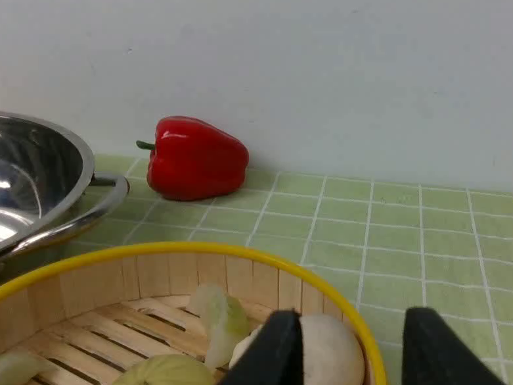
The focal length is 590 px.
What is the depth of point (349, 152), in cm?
59.9
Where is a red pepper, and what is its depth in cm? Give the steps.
Pixel: (198, 156)
Endpoints: (150, 158), (248, 158)
Size in the image = 248 - 150 = 98 px
Physical size ~ 8.8 cm
Depth = focal length * physical size / size in the image = 590 * 8.8 / 98 = 53.0 cm
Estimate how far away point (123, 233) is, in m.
0.491
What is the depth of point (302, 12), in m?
0.540
